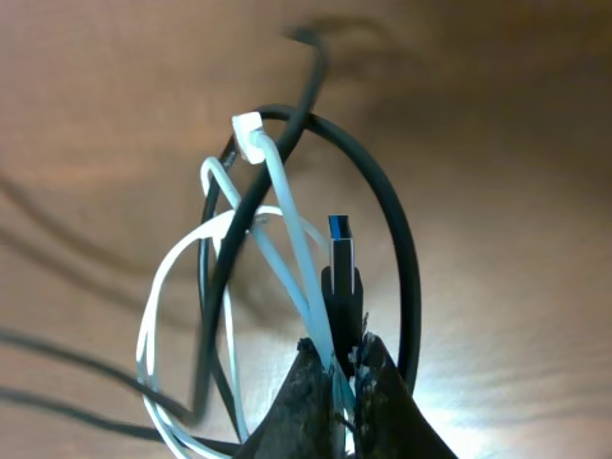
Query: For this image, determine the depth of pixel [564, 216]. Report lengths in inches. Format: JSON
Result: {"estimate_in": 7.8}
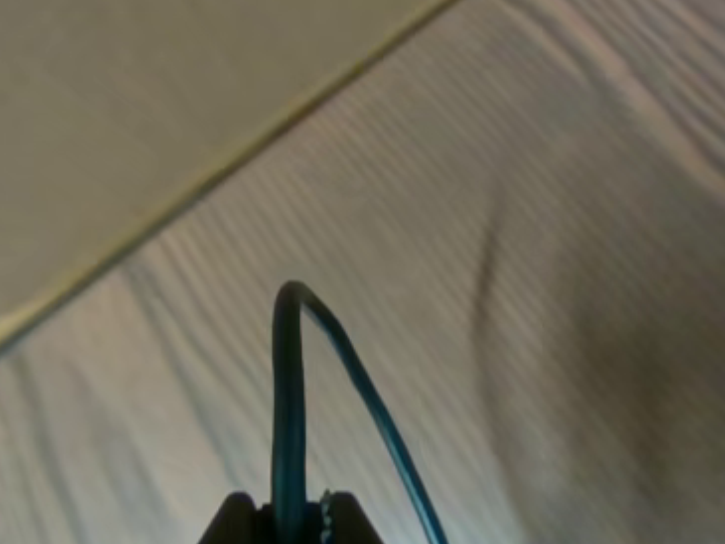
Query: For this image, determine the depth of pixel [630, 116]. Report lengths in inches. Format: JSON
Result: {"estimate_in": 9.6}
